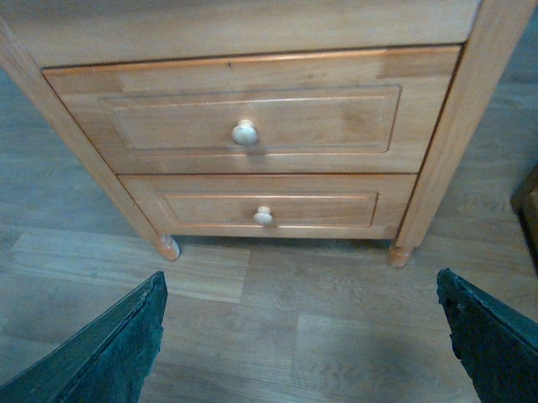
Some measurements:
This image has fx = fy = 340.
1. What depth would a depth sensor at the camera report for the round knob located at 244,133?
13.0 inches
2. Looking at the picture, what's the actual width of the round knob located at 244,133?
0.9 inches
